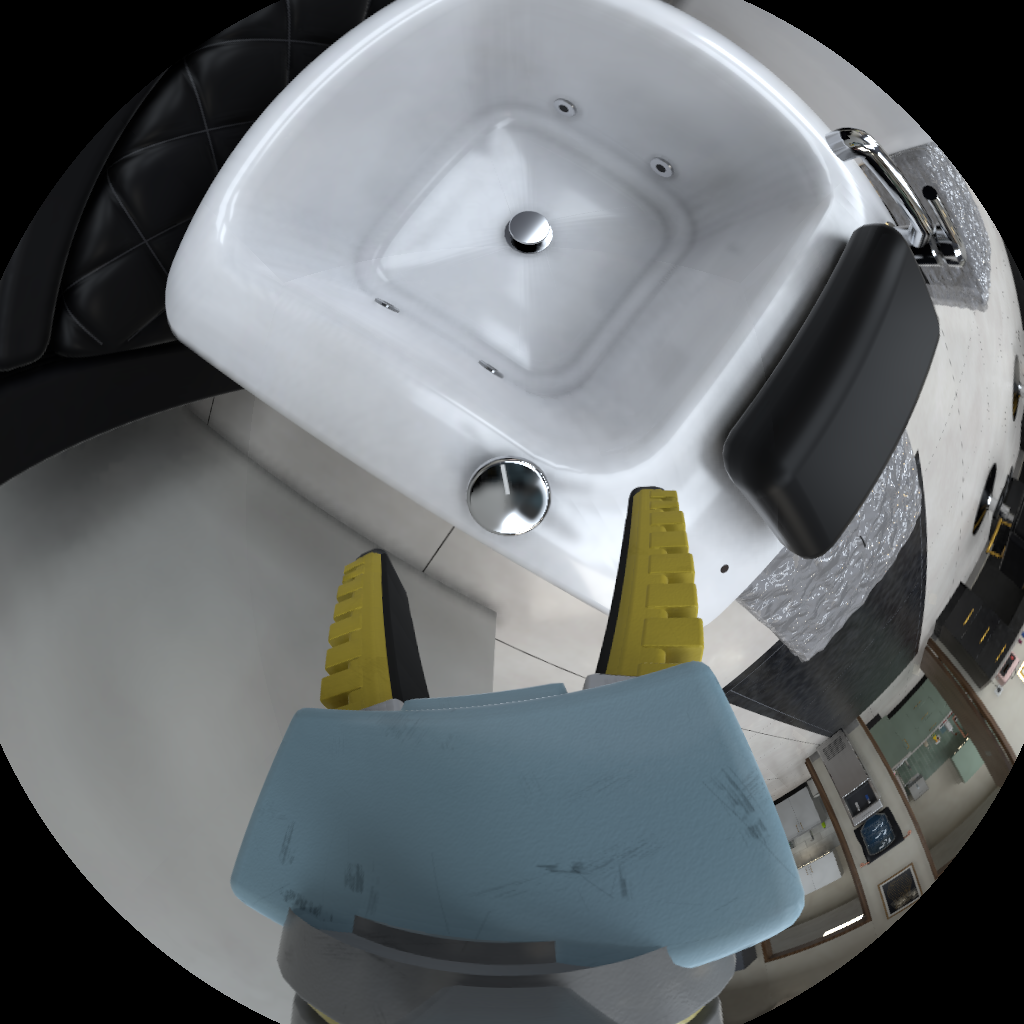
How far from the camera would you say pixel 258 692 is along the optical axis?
0.289 meters

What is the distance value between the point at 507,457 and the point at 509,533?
45mm

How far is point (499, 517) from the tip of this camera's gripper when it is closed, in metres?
0.052

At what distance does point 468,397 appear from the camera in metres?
0.186

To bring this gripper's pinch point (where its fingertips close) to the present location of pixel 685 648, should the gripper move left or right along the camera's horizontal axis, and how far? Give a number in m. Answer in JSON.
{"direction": "right", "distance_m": 0.036}

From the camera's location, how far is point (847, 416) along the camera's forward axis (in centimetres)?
11.6

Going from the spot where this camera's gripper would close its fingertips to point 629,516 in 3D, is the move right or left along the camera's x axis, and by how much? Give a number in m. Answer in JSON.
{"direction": "right", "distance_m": 0.042}

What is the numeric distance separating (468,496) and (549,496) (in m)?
0.044

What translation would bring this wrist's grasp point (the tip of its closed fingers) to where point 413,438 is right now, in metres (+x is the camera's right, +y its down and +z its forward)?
(-0.056, -0.058, 0.047)

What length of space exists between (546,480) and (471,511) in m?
0.045

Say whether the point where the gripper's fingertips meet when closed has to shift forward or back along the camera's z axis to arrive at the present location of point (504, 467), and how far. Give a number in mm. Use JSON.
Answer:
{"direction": "forward", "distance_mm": 37}

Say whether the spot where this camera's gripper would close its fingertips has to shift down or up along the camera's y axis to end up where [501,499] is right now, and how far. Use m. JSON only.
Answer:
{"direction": "up", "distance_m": 0.023}

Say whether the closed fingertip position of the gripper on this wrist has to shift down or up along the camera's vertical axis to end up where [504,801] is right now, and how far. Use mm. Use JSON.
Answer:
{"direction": "down", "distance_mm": 21}

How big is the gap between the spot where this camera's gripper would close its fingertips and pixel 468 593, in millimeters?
603

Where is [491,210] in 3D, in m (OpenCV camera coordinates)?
(-0.025, -0.375, 0.303)

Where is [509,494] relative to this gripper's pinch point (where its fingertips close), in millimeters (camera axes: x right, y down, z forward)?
(0, -25, 44)

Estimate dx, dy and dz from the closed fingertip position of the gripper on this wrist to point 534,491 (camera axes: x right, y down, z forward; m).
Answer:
(0.013, -0.027, 0.043)

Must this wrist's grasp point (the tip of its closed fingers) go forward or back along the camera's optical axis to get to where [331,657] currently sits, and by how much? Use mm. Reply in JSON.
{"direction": "back", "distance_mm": 61}

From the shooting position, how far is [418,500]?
209 millimetres

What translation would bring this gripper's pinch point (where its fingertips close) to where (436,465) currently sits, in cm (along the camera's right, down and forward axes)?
(-4.3, -4.3, 5.5)
